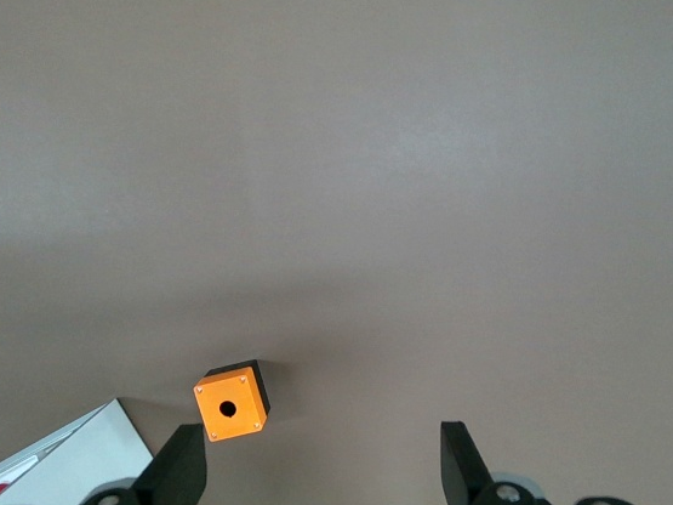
1. Next, the distance between the spot at pixel [216, 330] and the spot at pixel [472, 222]. Answer in inches. Digits only.
14.8
2. Tell me the distance between the spot at pixel [652, 425] and the spot at pixel [186, 194]. Answer in inches. Digits only.
28.2
3. Please determine how far apart the spot at pixel [400, 294] and the spot at pixel [659, 444] are. Answer in inches. Digits only.
16.7
4. the depth at the spot at pixel [216, 330]? Answer in inches. Digits only.
25.6
